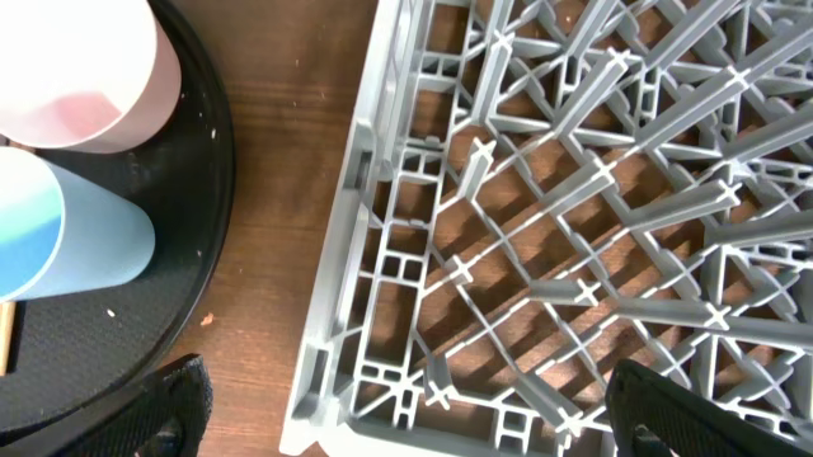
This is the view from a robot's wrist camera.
how much further forward from fingertips to the blue cup
Round it. Answer: The blue cup: 11 cm.
Left or right of the claw is the blue cup? Answer: The answer is left.
